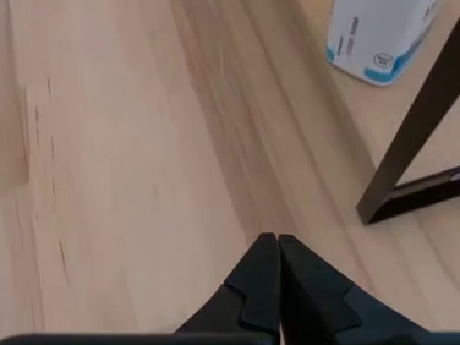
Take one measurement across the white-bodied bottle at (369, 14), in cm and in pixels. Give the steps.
Physical size ≈ 3.9 cm
Opposite edges: (332, 9), (431, 24)
Apparent size = sqrt((431 - 332)^2 + (24 - 9)^2) = 100 px
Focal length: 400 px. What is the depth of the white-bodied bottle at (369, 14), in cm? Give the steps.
Distance = focal length * physical size / apparent size = 400 * 3.9 / 100 = 15.6 cm
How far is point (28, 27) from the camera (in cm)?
28.5
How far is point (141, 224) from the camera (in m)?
0.22
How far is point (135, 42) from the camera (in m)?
0.27
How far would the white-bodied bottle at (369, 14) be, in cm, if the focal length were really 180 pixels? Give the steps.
Distance = focal length * physical size / apparent size = 180 * 3.9 / 100 = 7.0 cm
